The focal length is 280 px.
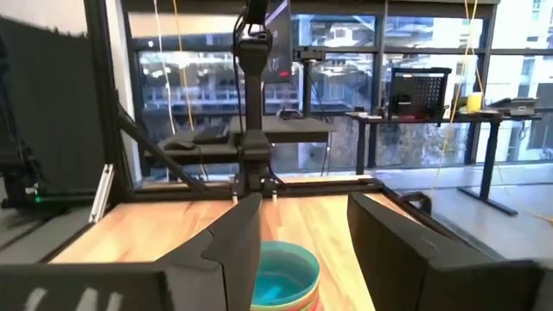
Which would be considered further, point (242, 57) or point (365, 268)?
point (242, 57)

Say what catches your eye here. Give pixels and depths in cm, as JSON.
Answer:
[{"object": "blue top bowl", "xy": [281, 272], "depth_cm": 37.3}]

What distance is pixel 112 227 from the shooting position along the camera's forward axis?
0.616 metres

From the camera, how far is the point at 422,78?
2.474 meters

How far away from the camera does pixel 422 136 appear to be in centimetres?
392.1

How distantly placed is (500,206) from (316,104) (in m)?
2.457

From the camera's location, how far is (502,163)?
4.139 m

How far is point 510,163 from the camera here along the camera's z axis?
4145 mm

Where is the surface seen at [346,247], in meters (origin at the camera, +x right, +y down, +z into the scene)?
(0.125, 0.176, 0.541)

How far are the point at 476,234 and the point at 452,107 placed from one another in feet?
4.016

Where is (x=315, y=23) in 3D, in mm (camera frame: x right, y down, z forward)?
(419, -1606, 3399)

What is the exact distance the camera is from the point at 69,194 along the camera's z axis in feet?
2.546

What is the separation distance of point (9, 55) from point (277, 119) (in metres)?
2.112

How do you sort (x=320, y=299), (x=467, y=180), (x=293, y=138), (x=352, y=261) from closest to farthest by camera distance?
(x=320, y=299), (x=352, y=261), (x=293, y=138), (x=467, y=180)

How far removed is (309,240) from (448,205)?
3.415 metres

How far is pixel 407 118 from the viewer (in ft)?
8.365

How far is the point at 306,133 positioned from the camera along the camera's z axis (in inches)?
48.22

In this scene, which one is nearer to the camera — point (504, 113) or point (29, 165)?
point (29, 165)
